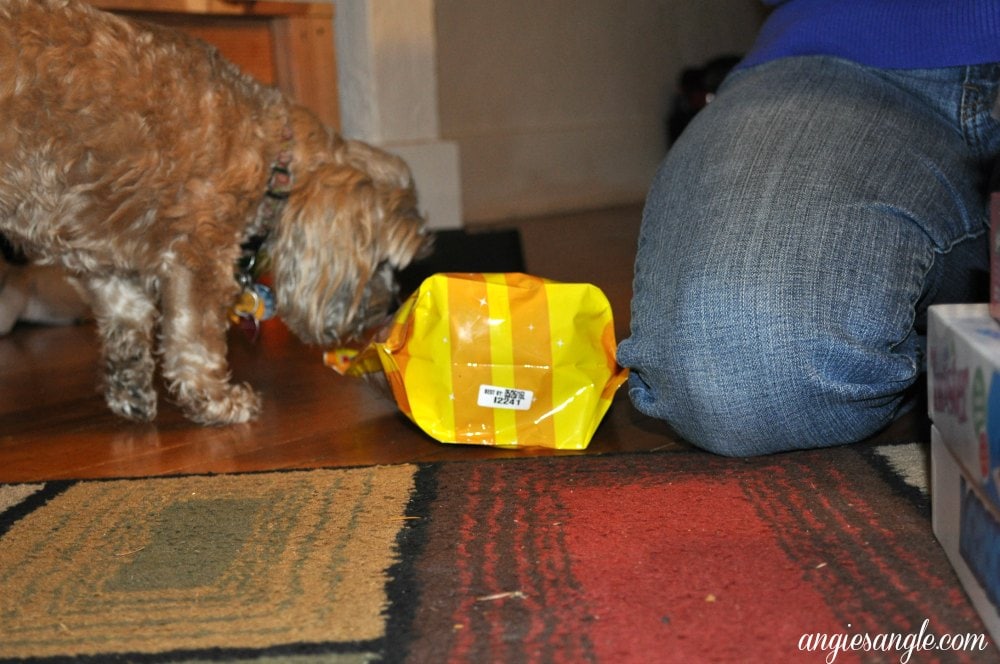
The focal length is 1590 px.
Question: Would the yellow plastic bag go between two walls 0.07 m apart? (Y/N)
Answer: N

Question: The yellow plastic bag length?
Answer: 0.23 m

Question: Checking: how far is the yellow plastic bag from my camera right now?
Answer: 1.22 m

